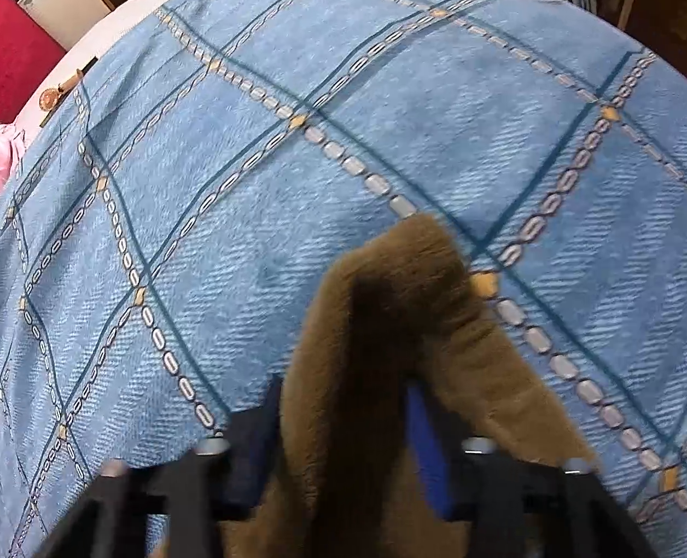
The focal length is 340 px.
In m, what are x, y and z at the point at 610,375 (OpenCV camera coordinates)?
(0.101, 0.034, 0.094)

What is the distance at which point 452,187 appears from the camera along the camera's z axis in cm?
13.0

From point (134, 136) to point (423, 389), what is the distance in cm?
24.9

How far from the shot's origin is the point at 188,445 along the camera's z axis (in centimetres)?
12.8

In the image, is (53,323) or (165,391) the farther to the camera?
(53,323)

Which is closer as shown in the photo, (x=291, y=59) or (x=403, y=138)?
(x=403, y=138)

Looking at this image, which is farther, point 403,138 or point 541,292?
point 403,138

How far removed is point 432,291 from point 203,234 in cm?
11.1

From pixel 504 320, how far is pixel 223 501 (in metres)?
0.106

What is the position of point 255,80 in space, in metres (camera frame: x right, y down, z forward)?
(-0.054, -0.123, 0.177)

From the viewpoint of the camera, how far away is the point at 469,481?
0.204ft

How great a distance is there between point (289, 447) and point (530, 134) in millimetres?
158

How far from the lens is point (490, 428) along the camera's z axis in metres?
0.099

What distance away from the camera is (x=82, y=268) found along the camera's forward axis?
0.590ft

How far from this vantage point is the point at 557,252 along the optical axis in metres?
0.112

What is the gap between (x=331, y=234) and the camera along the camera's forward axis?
0.451ft

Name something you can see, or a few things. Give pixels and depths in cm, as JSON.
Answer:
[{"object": "pants", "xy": [390, 335], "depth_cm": 11.3}, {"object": "bedspread", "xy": [291, 160], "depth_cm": 15.3}]

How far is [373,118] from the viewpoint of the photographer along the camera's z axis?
0.484 ft
